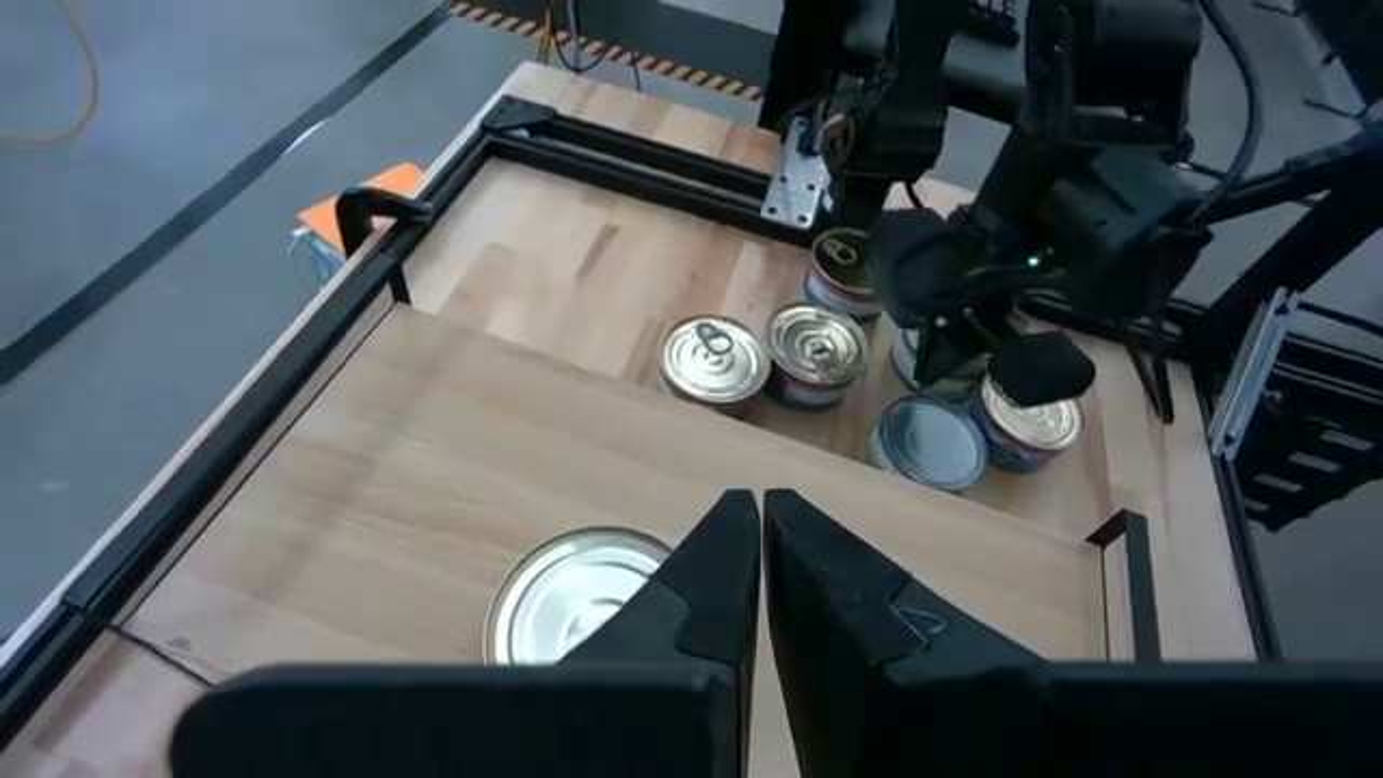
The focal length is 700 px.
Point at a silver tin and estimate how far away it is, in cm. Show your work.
Position in the image: (930, 450)
Opposite edges: (877, 422), (986, 463)
Size in the image = sqrt((986 - 877)^2 + (463 - 422)^2) = 116 px
Physical size ≈ 9.3 cm
Depth = focal length * physical size / size in the image = 700 * 9.3 / 116 = 56.1 cm
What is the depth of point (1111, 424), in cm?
61.2
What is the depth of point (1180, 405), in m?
0.639
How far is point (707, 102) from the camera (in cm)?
227.3
